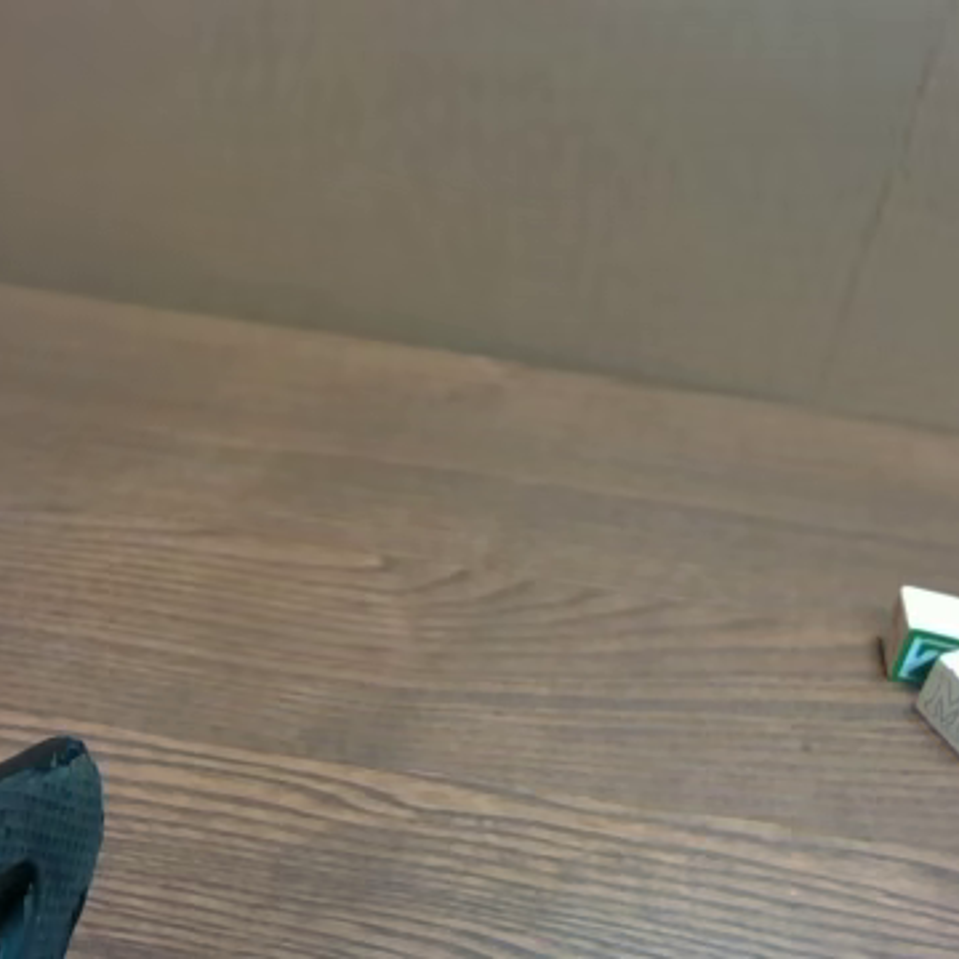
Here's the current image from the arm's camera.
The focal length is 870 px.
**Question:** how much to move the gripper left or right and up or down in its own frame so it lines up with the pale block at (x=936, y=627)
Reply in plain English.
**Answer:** Move 168 millimetres to the right and 142 millimetres down.

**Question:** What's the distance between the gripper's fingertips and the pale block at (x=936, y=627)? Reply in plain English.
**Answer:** approx 317 millimetres

